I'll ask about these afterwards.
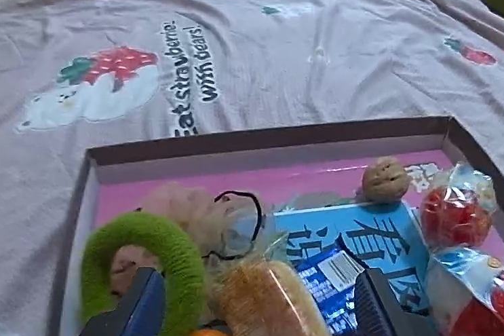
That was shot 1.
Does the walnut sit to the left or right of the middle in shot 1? Right
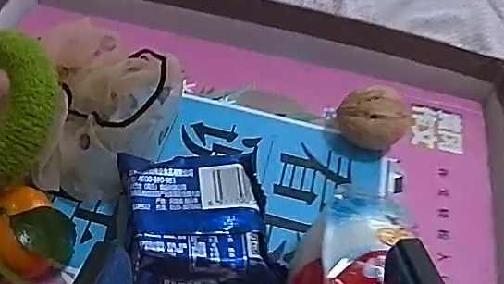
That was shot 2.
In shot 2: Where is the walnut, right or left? Right
